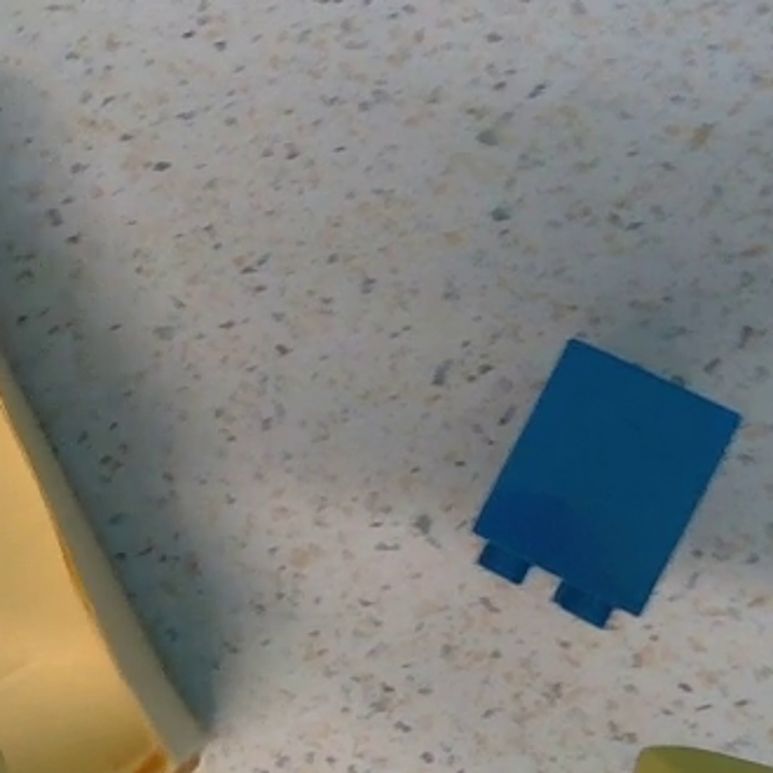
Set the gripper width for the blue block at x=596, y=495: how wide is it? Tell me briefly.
I'd put it at 30 mm.
